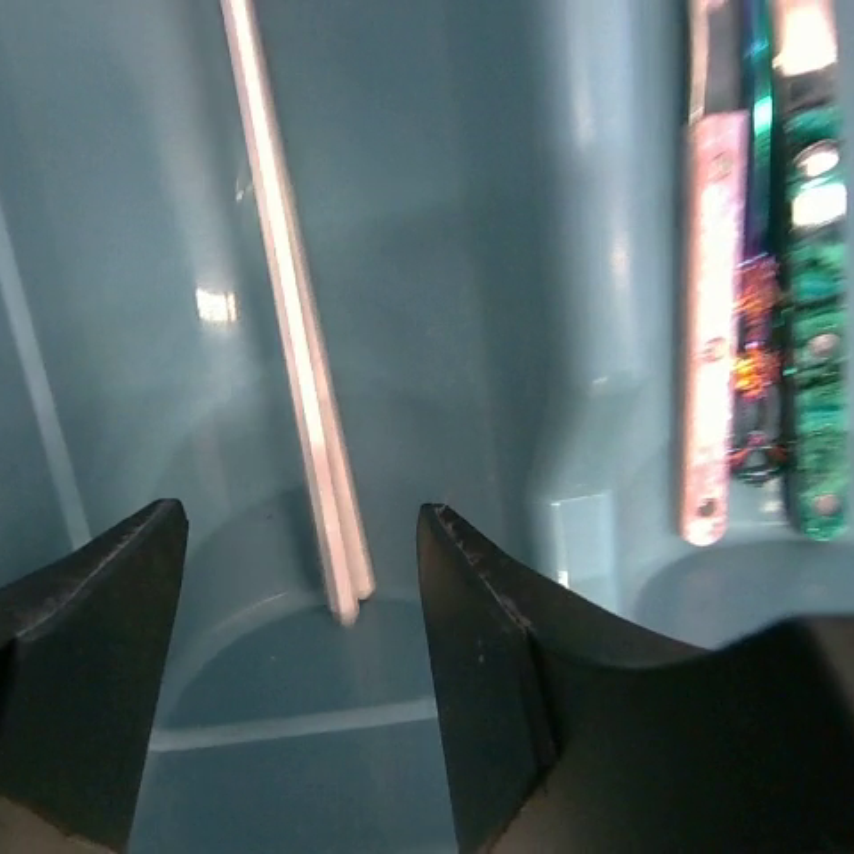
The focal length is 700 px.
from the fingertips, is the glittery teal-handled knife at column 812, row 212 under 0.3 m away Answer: Yes
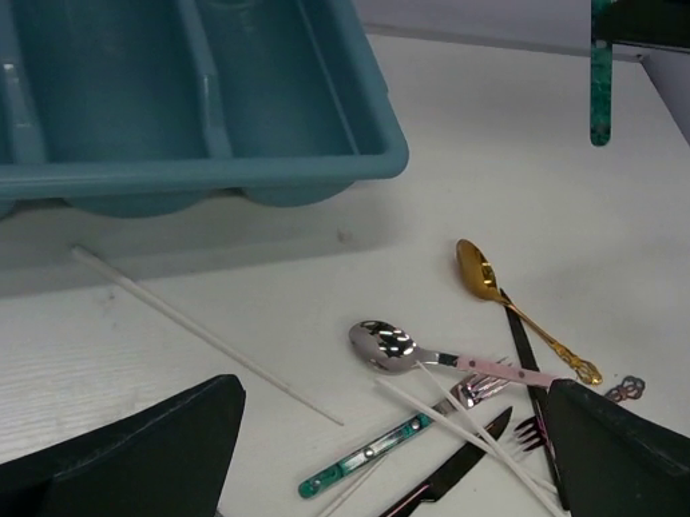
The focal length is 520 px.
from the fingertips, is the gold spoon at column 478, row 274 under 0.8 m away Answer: Yes
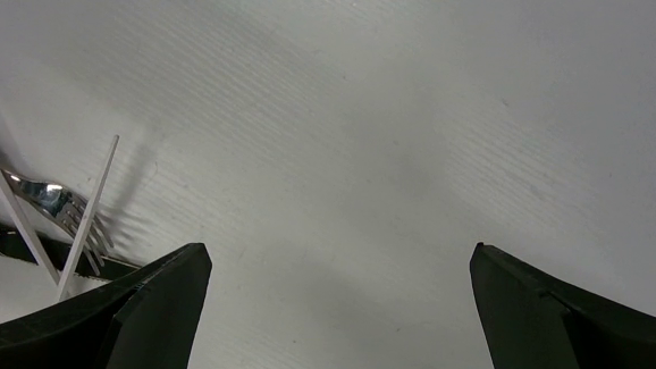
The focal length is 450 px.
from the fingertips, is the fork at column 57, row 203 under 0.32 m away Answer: Yes
